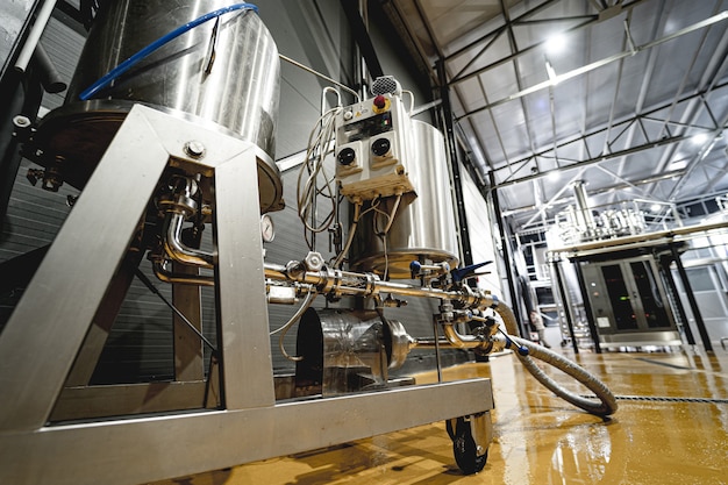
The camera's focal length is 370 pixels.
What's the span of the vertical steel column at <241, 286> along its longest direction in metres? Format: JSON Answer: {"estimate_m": 0.52}
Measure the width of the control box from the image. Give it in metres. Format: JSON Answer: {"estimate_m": 0.28}
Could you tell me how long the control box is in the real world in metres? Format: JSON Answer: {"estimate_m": 0.40}
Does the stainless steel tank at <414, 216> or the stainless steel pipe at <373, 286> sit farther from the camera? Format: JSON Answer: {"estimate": "stainless steel tank"}
